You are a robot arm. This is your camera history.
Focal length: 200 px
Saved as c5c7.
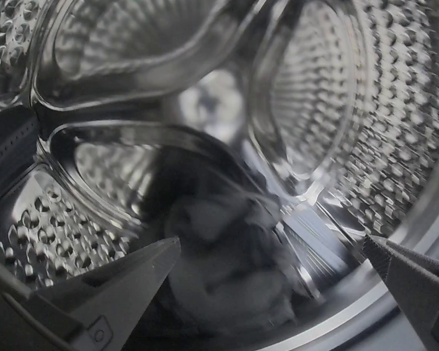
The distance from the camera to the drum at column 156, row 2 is 7 in.
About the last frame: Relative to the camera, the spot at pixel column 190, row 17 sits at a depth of 7 in.
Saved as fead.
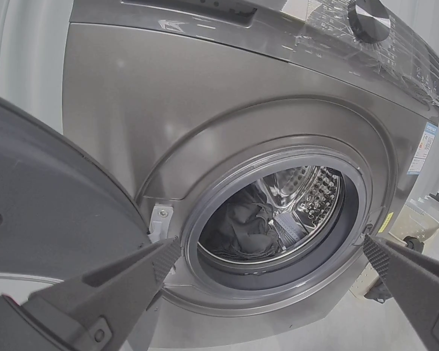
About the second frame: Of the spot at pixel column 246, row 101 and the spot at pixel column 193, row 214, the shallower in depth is the spot at pixel column 246, row 101.
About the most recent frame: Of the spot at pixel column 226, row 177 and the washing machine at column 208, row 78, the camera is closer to the washing machine at column 208, row 78.
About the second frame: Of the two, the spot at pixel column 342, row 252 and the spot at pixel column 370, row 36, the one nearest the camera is the spot at pixel column 370, row 36.
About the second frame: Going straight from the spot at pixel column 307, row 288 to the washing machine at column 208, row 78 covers 19 in.
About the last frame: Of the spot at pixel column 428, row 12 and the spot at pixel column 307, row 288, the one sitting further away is the spot at pixel column 428, row 12.
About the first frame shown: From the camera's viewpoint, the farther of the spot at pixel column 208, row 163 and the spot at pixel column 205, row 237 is the spot at pixel column 208, row 163.
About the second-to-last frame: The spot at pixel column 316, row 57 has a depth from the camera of 9 in.
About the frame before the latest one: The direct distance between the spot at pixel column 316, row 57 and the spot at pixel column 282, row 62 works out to 3 in.
